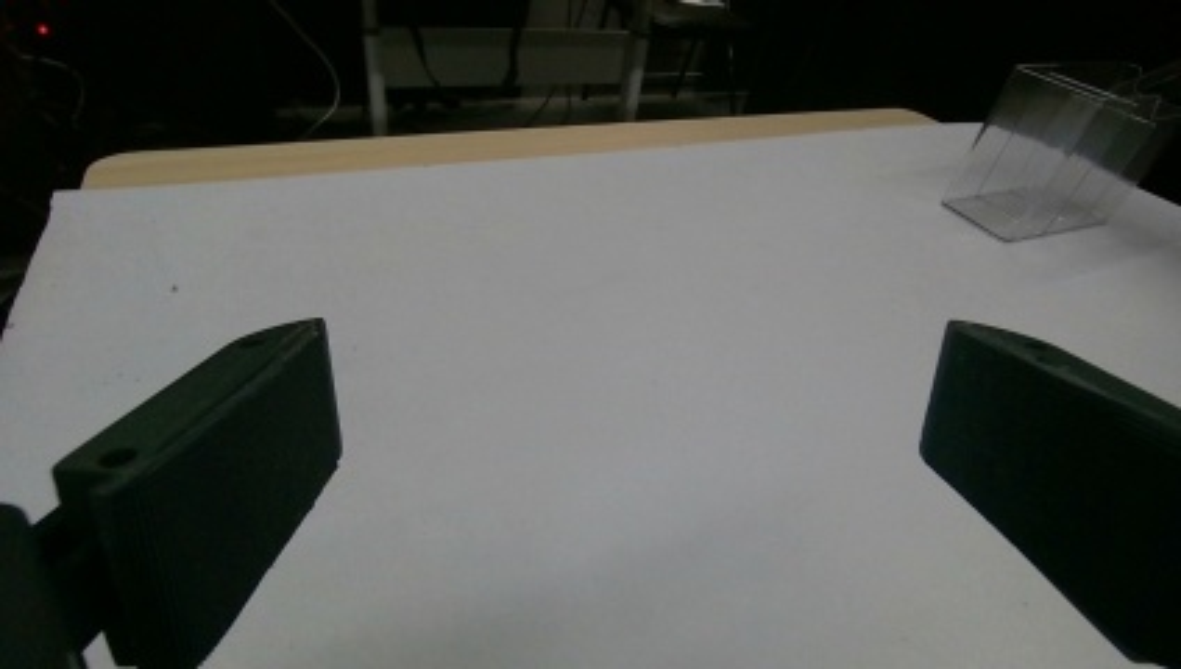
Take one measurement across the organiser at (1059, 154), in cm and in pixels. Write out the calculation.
Physical span ≈ 15.5 cm
Edge pixels: (1015, 242), (1116, 62)
Span in the image = √((1116 - 1015)² + (242 - 62)²) = 206 px
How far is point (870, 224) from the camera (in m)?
0.419
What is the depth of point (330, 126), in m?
1.811
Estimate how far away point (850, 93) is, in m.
1.436
